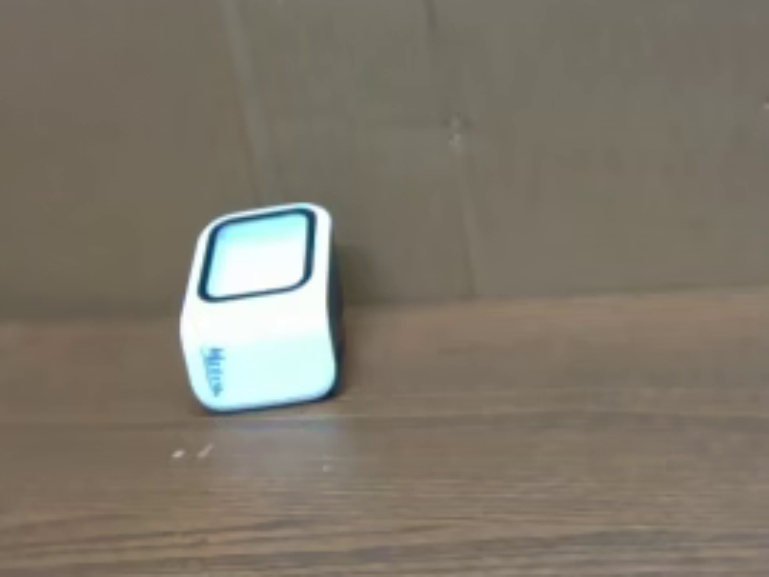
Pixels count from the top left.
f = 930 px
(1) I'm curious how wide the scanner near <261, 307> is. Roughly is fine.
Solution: Close to 9 cm.
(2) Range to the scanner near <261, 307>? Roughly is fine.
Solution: The depth is 54 cm.
